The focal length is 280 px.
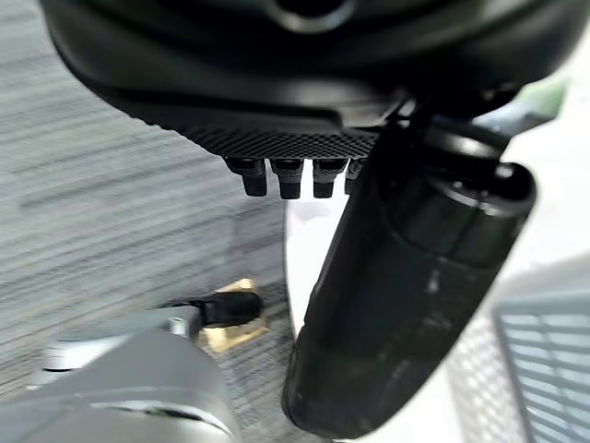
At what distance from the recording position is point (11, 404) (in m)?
0.118

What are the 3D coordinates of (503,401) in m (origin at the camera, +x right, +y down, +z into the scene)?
(0.172, 0.147, 0.248)

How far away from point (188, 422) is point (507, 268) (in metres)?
0.295

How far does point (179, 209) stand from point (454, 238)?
25.09 inches

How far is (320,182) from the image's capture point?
0.513 feet

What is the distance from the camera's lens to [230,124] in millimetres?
67

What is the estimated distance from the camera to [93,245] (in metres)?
0.562

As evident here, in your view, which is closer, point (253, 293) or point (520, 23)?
point (520, 23)

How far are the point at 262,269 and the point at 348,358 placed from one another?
22.26 inches

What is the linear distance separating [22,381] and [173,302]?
286mm

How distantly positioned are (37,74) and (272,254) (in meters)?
0.653

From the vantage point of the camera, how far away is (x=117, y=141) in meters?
0.608

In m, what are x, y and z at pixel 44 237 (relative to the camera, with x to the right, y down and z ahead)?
(-0.518, 0.006, 0.549)

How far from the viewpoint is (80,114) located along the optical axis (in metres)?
0.605

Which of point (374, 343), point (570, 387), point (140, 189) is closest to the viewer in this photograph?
point (374, 343)

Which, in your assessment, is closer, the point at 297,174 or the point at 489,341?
the point at 297,174

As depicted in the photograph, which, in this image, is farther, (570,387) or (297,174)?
(570,387)

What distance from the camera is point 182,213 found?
0.606 meters

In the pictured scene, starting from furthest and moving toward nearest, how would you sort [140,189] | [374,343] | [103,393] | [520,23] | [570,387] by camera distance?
[140,189] > [570,387] > [103,393] > [374,343] > [520,23]

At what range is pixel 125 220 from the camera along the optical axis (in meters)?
0.582

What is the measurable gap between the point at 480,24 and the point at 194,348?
237mm

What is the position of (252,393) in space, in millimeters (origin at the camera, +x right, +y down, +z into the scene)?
(-115, 322, 571)

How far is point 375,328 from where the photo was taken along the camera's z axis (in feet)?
0.202
